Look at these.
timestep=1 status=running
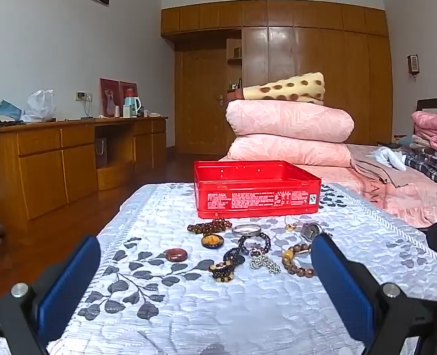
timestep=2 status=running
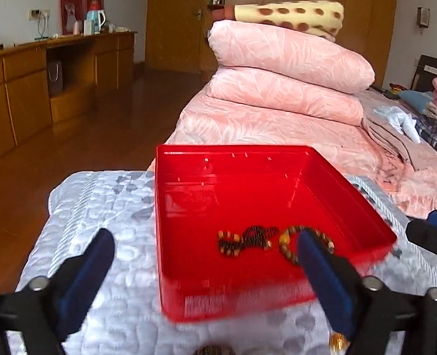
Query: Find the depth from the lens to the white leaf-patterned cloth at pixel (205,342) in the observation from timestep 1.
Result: Roughly 19.0 cm.
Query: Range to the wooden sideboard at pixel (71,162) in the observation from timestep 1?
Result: Estimated at 165.2 cm.
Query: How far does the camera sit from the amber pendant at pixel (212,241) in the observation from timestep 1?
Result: Roughly 37.1 cm from the viewpoint.
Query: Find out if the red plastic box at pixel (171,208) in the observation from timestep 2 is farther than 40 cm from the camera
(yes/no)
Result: no
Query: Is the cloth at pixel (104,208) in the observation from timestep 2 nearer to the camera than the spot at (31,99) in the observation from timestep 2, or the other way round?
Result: I'd say the cloth at pixel (104,208) in the observation from timestep 2.
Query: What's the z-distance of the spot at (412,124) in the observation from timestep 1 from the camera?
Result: Close to 252.9 cm.
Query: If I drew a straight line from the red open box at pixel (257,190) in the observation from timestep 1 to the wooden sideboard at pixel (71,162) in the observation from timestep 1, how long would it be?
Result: It comes to 164.7 cm.
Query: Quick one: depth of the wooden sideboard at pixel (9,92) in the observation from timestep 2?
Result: That's 103.5 cm.
